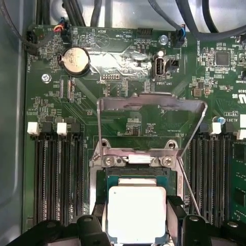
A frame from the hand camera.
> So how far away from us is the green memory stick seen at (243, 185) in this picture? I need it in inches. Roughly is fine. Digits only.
6
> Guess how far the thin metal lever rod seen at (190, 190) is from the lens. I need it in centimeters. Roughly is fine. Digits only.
17
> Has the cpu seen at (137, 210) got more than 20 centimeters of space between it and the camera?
No
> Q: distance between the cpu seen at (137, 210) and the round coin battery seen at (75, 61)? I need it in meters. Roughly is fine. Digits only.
0.12
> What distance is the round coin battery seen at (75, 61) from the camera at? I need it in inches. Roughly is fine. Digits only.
6
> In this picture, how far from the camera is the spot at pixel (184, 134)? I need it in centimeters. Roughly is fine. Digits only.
17
